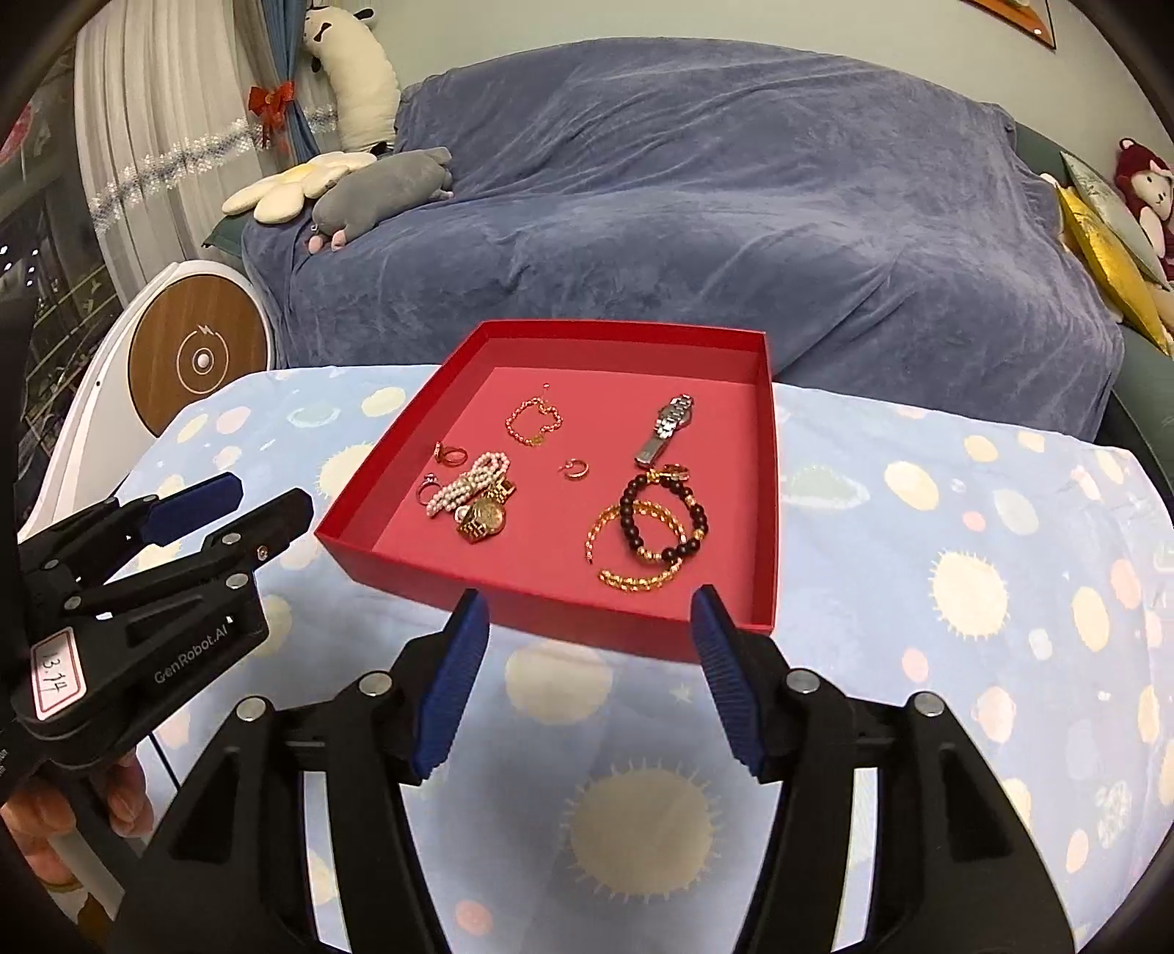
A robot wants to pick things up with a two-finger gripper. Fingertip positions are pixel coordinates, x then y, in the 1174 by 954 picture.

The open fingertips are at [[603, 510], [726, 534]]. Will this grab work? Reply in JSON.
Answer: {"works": true}

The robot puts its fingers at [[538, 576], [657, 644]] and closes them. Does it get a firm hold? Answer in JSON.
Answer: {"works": false, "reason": "misses"}

